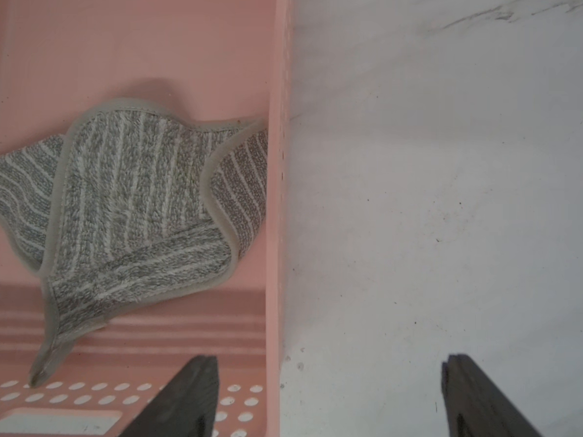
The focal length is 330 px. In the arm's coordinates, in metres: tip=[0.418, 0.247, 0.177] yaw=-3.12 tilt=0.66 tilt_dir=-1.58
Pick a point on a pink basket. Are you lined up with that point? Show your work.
Pink basket: at (55, 1)
Spot straight below the gripper: (332, 299)
Gap right in the picture ≈ -0.236 m
Gap up in the picture ≈ 0.223 m
Picture right, in the arm's axes = (cos(yaw), sin(yaw)) = (cos(-3.12), sin(-3.12)) = (-1.000, -0.022)
Picture up, in the arm's axes = (-sin(yaw), cos(yaw)) = (0.022, -1.000)
Move = gap right × picture right + gap up × picture up = -0.236 × (-1.000, -0.022) + 0.223 × (0.022, -1.000) = (0.241, -0.218) m
Goal = tip + move = (0.418, 0.247) + (0.241, -0.218) = (0.659, 0.029) m
Length of the move = √(0.241² + (-0.218)²) = 0.325 m
Lined up (within 0.02 m)? 0.325 ≥ 0.02, so no
